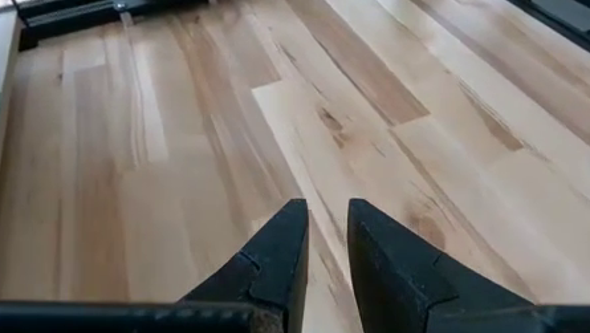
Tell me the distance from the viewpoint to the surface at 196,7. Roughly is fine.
Approximately 52 centimetres
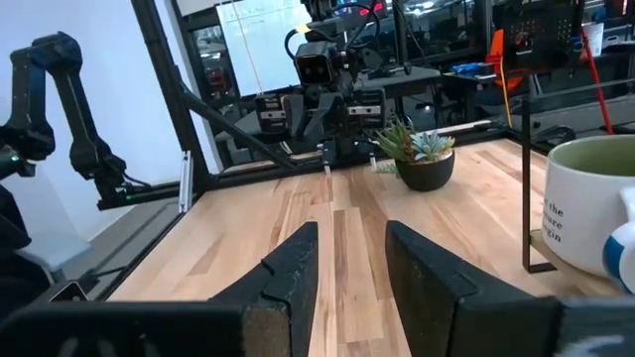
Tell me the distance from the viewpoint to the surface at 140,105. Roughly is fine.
Approximately 284 centimetres
